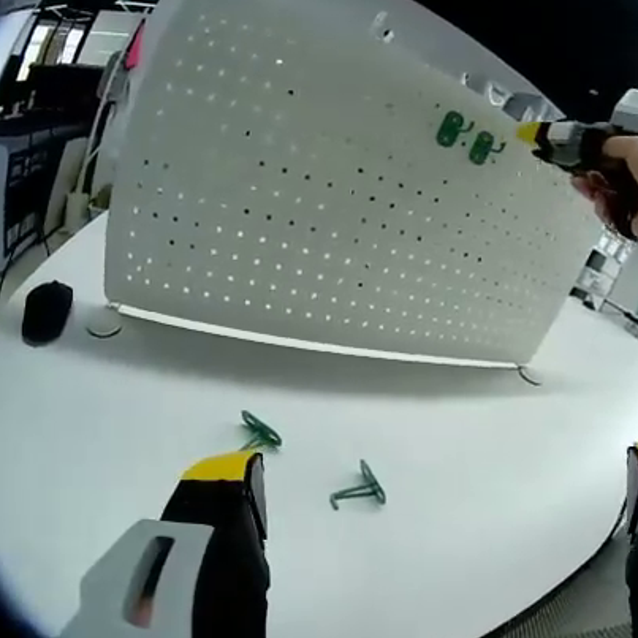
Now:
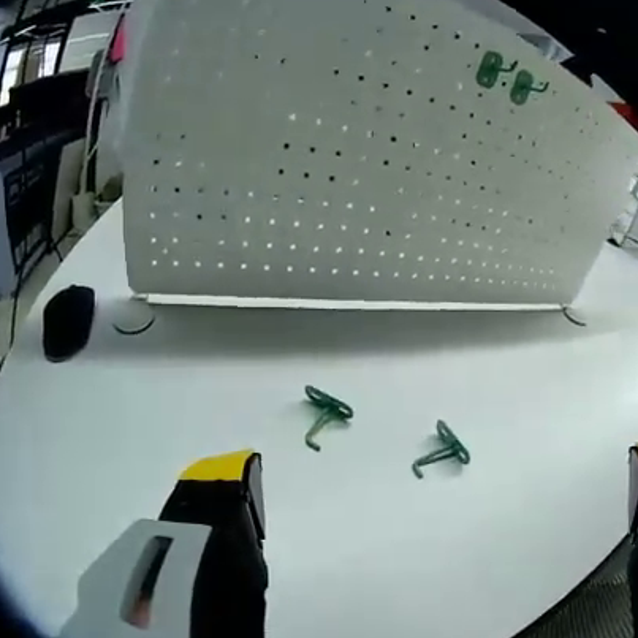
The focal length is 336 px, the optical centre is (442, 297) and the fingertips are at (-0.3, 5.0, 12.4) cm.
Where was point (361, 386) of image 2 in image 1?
[294, 418]
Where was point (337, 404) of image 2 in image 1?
[268, 431]
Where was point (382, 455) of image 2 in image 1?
[304, 483]
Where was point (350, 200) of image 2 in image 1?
[308, 246]
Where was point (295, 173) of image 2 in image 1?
[261, 216]
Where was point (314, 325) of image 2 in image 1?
[262, 357]
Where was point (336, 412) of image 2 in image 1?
[266, 438]
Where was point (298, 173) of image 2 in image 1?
[264, 216]
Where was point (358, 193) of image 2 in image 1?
[316, 241]
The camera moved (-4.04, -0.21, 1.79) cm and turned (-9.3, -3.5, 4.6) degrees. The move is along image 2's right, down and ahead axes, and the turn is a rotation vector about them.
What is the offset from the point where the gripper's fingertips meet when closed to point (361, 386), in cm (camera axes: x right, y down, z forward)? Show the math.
In image 1: (294, 418)
Lens distortion: too large to triangulate
Depth by eye: about 29.7 cm
Right of the camera: about -7.6 cm
Down from the camera: about 8.3 cm
From the fingertips = (right, down, depth) - fingertips = (-7.6, 8.3, 29.7) - (-0.3, 5.0, 12.4) = (-7.3, 3.3, 17.3) cm
If I closed now, would that point be between the fingertips? no
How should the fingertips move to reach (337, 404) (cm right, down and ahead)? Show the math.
In image 1: (268, 431)
Lens distortion: too large to triangulate
Depth by eye: about 24.8 cm
Right of the camera: about -8.3 cm
Down from the camera: about 8.5 cm
From the fingertips = (right, down, depth) - fingertips = (-8.3, 8.5, 24.8) - (-0.3, 5.0, 12.4) = (-8.0, 3.5, 12.4) cm
If I closed now, would that point be between the fingertips? no
